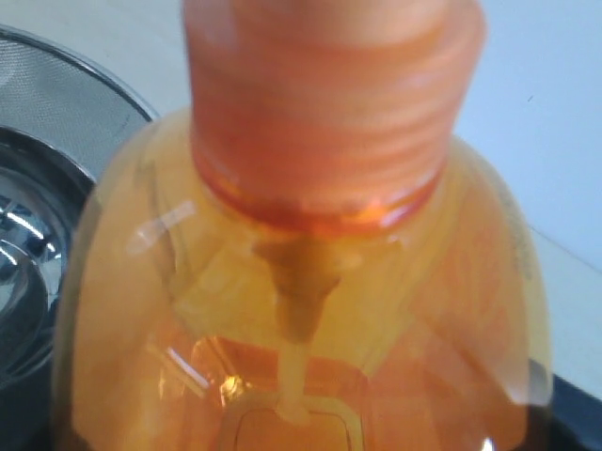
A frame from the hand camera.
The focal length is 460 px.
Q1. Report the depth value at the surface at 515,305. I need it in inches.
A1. The camera is 13.8 inches from the surface at 515,305.

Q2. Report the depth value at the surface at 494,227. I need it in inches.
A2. The camera is 15.5 inches from the surface at 494,227.

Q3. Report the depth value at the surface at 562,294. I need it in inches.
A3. The camera is 14.8 inches from the surface at 562,294.

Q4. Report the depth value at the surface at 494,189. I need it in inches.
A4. The camera is 16.2 inches from the surface at 494,189.

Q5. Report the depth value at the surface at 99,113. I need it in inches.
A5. The camera is 9.0 inches from the surface at 99,113.

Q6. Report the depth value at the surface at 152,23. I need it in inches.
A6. The camera is 14.9 inches from the surface at 152,23.

